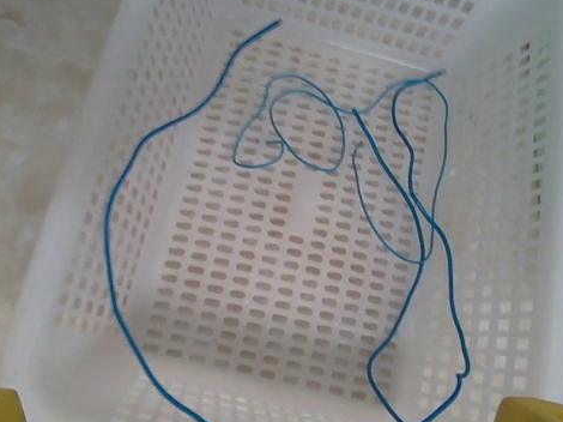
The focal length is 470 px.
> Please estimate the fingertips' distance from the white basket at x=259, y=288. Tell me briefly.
Roughly 0.233 meters.
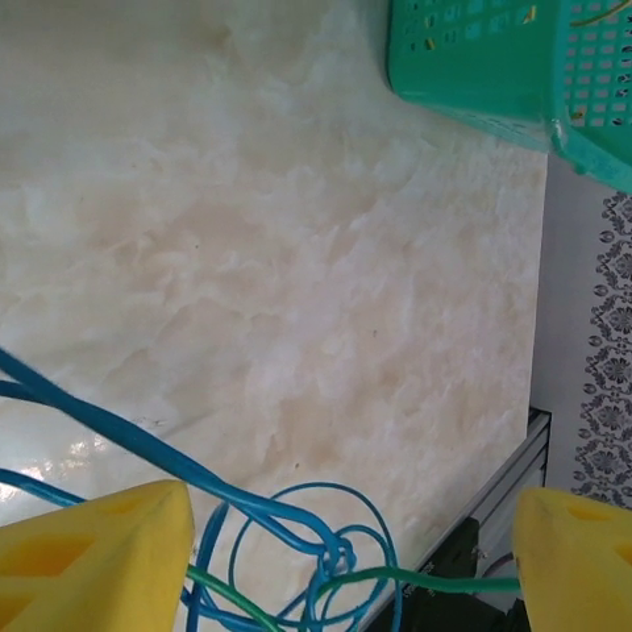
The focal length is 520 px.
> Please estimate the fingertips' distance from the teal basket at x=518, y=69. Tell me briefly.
Roughly 0.194 meters.
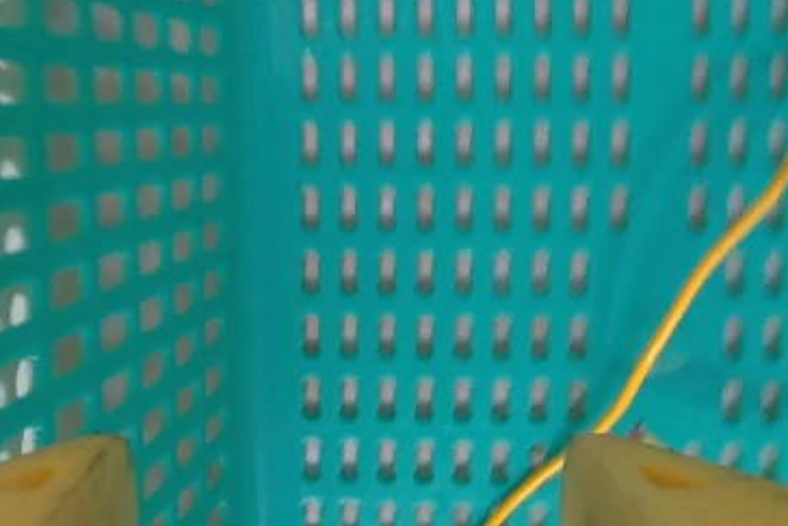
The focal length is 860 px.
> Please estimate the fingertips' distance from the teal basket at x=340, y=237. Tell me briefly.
Roughly 0.108 meters.
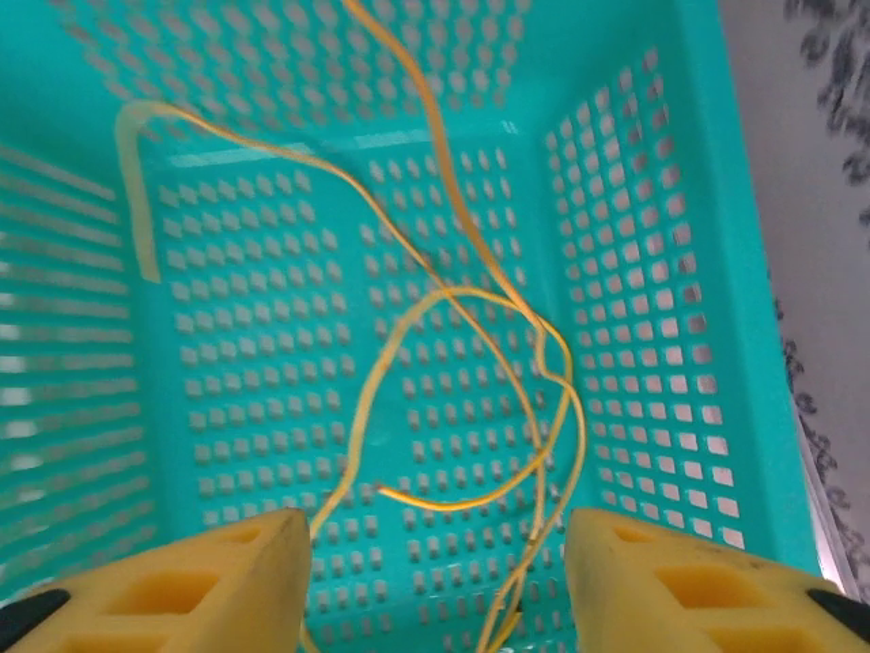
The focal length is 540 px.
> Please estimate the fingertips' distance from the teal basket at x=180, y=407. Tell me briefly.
Roughly 0.189 meters.
